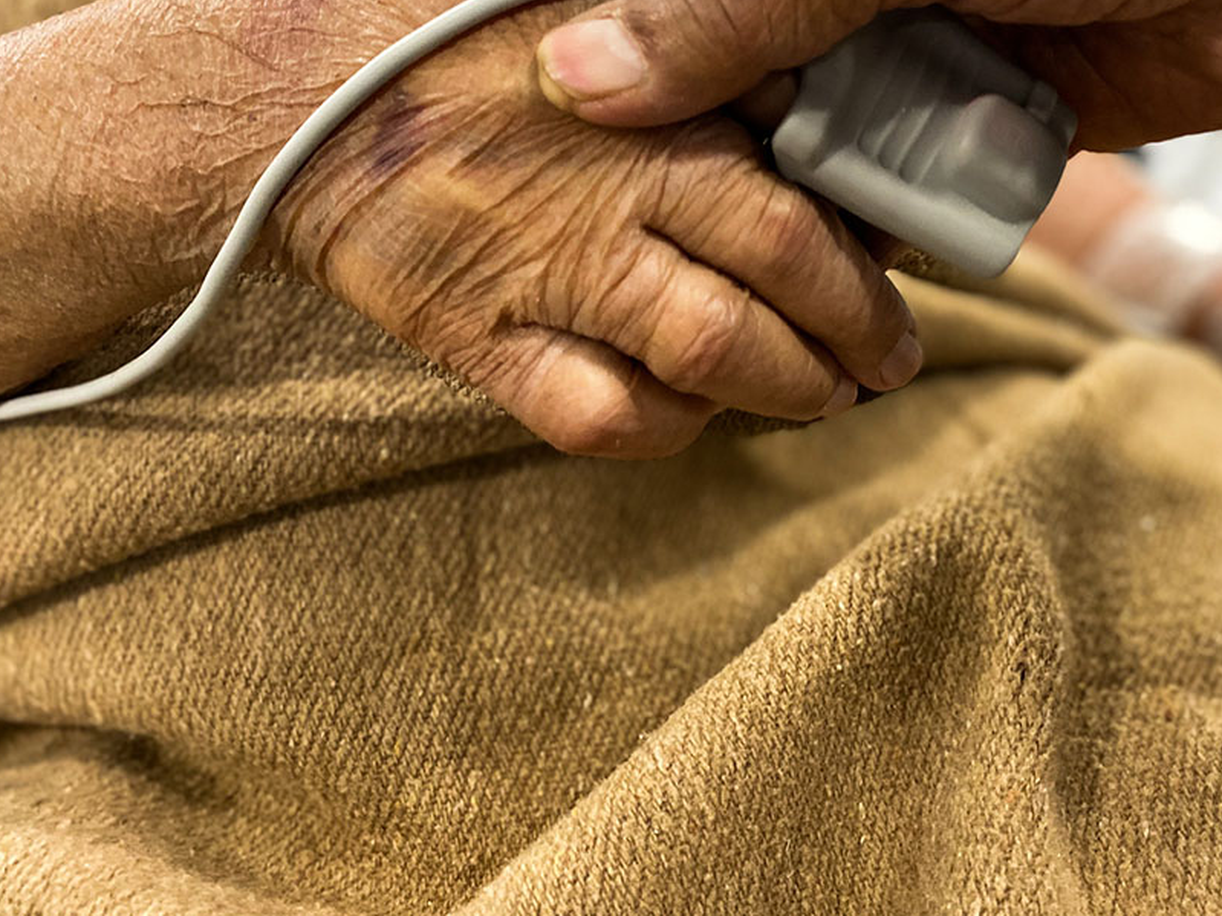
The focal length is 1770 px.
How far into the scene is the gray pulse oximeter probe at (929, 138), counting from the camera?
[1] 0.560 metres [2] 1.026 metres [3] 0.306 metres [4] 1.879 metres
[3] 0.306 metres
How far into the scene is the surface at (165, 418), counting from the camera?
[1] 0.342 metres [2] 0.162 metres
[1] 0.342 metres
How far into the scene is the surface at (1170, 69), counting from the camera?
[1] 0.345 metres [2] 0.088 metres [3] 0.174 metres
[1] 0.345 metres
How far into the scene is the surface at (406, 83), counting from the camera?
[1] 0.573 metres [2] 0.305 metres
[2] 0.305 metres
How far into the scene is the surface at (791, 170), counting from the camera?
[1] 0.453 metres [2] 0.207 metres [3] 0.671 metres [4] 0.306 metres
[4] 0.306 metres
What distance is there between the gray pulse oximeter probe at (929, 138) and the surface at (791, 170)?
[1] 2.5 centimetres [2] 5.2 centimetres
[1] 2.5 centimetres
